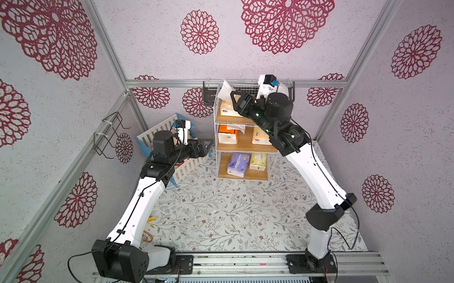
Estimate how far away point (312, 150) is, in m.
0.478
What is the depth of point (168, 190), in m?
0.985
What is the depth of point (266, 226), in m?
0.870
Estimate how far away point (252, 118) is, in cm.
56.2
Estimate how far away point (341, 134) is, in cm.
103.6
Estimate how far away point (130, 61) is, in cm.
87.7
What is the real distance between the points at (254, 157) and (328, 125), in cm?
55.1
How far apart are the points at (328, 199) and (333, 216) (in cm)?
4.3
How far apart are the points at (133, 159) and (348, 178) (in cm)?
125.1
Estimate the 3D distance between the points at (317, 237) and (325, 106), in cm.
83.8
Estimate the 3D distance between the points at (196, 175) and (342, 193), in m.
0.769
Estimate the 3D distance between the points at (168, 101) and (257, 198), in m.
0.768
